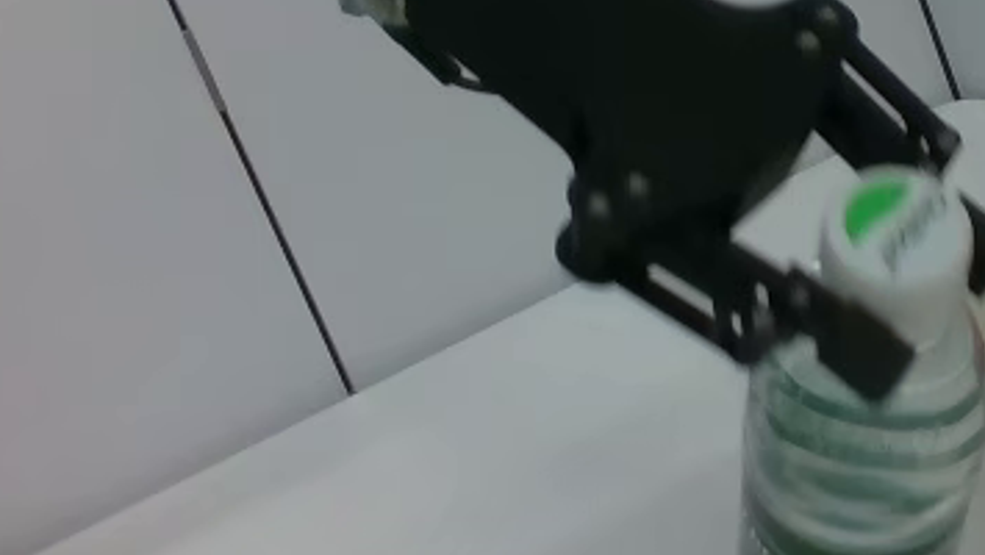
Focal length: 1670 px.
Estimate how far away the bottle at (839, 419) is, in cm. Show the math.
Real span ≈ 5.8 cm
Endpoints: (749, 401), (983, 448)
Span in pixels = √((983 - 749)² + (448 - 401)²) = 239 px
Distance = focal length · real span / span in pixels = 1670 · 5.8 / 239 = 40.5 cm
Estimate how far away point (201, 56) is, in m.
0.841
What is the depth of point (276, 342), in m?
0.866
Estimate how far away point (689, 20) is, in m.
0.370
